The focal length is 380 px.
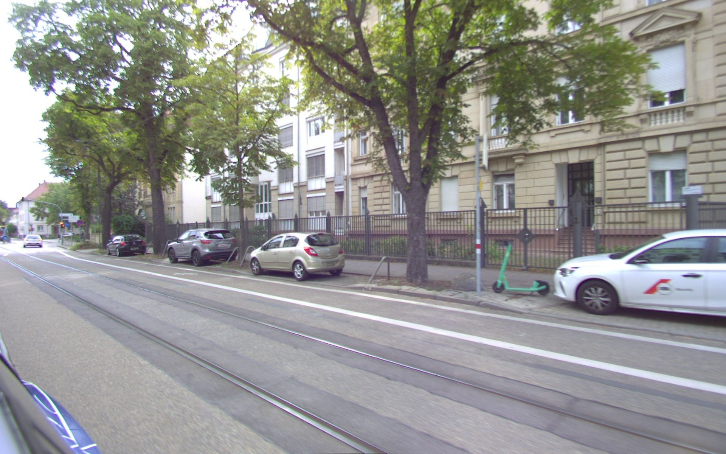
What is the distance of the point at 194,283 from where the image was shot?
10.6 m

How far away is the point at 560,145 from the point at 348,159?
43.2ft

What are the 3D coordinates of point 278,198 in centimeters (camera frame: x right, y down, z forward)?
(-646, -222, 3099)

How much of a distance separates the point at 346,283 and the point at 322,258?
1.28 meters

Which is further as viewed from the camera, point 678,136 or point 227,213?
point 227,213

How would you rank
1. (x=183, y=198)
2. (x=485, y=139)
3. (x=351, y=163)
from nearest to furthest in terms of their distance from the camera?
(x=485, y=139) < (x=351, y=163) < (x=183, y=198)

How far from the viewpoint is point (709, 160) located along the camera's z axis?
43.2 ft

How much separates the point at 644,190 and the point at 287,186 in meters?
23.2

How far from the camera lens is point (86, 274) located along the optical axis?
13755 mm

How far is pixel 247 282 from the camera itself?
447 inches

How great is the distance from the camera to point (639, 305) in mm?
6299

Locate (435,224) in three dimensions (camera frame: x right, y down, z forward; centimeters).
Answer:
(431, -8, 2084)

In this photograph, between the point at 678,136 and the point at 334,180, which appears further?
the point at 334,180

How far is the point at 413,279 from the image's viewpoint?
31.3 ft

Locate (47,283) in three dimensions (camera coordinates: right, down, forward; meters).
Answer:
(-9.39, 1.70, 11.43)

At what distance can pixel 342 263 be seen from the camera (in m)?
12.1

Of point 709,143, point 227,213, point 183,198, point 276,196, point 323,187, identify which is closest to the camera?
point 709,143

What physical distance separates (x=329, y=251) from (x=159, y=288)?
4.83 meters

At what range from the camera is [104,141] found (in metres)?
22.4

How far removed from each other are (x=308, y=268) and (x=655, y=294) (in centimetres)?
817

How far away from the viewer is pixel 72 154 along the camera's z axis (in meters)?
30.6

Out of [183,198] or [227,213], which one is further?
[183,198]

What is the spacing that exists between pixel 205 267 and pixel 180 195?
110 ft
